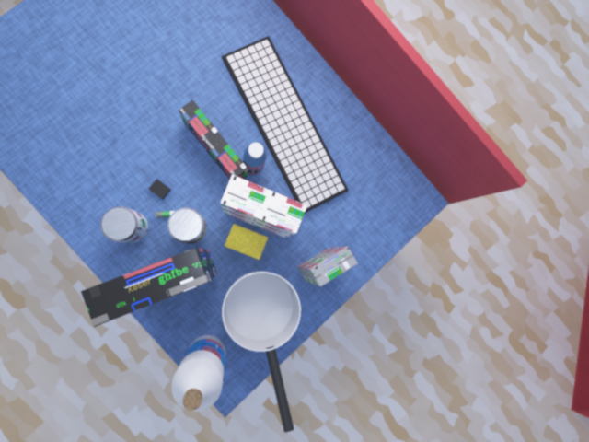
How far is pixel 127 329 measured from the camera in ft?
5.128

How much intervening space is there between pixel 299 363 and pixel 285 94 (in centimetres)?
106.2

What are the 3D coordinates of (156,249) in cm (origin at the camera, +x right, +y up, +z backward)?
(-32.1, -6.6, -97.6)

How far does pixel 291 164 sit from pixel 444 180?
0.387 meters

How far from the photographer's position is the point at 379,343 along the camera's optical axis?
5.534ft

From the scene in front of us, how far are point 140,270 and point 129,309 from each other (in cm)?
6.4

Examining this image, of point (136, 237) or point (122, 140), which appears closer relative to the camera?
point (136, 237)

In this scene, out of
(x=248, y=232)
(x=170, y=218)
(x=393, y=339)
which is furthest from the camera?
(x=393, y=339)

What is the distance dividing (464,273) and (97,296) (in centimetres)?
150.6

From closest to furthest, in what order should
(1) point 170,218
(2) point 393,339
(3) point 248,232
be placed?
1. (1) point 170,218
2. (3) point 248,232
3. (2) point 393,339

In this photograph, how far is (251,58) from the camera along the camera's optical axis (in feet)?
3.371

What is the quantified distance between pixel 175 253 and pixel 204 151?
0.254 m

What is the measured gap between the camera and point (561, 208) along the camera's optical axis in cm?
184.3

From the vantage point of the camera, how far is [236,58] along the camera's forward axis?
1019mm

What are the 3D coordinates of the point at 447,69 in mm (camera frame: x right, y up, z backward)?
(668, 660, -1822)

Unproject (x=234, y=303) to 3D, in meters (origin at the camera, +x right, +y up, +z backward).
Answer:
(-0.142, -0.194, -0.986)

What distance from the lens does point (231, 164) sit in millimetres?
918

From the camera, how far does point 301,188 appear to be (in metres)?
1.016

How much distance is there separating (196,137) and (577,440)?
6.491ft

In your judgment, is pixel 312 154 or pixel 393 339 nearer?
pixel 312 154

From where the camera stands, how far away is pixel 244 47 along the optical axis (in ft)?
3.370

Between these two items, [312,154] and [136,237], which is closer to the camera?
[136,237]

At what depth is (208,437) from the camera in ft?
5.156
